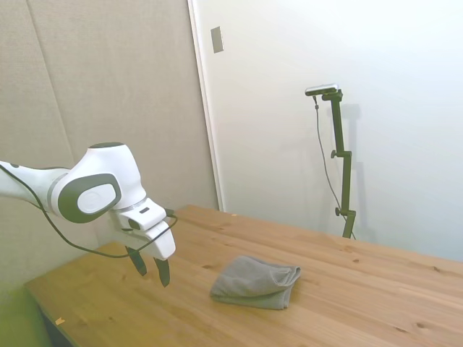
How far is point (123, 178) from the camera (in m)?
0.571
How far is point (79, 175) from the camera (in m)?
0.514
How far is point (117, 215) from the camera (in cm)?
59.2
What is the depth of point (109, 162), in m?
0.551
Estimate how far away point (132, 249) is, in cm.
69.1
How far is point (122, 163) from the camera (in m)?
0.568
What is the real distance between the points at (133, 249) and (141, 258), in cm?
3.7
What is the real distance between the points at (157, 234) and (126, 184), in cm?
11.9
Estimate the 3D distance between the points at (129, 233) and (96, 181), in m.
0.181
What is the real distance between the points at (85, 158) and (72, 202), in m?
0.094
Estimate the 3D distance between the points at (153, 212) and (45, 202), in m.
0.198
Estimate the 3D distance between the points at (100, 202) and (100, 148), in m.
0.106
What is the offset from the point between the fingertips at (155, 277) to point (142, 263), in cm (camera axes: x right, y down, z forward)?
-3.7, -2.9, 1.6
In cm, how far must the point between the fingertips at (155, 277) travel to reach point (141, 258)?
5.8
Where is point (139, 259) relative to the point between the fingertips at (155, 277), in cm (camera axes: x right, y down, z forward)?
-4.2, -4.0, 0.8
